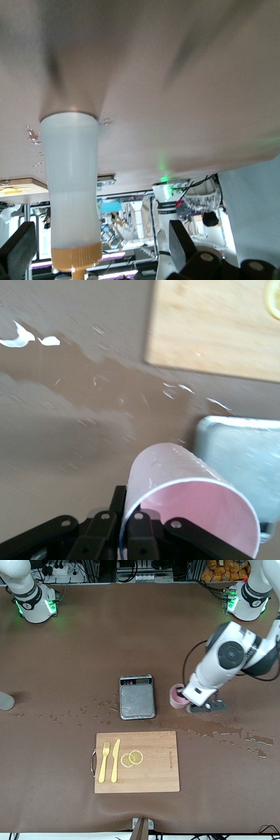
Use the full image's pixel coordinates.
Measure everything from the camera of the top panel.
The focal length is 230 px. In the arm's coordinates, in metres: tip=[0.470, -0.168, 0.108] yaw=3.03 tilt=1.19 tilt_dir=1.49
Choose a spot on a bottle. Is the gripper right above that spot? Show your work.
Bottle: pixel (71, 192)
Going straight down, the gripper lands at: (92, 80)
Offset right in the picture ≈ -0.034 m
Offset up in the picture ≈ -0.062 m
Picture right, in the arm's axes = (cos(yaw), sin(yaw)) = (cos(3.03), sin(3.03)) = (-0.994, 0.111)
Picture up, in the arm's axes = (-sin(yaw), cos(yaw)) = (-0.111, -0.994)
Move = offset right * picture right + offset up * picture up = -0.034 * (-0.994, 0.111) + (-0.062) * (-0.111, -0.994) = (0.041, 0.058) m
New position = tip + move = (0.470, -0.168) + (0.041, 0.058) = (0.511, -0.110) m
Length of the move = sqrt(0.041^2 + 0.058^2) = 0.071 m
Lined up (within 0.02 m)? 0.071 >= 0.02, so no
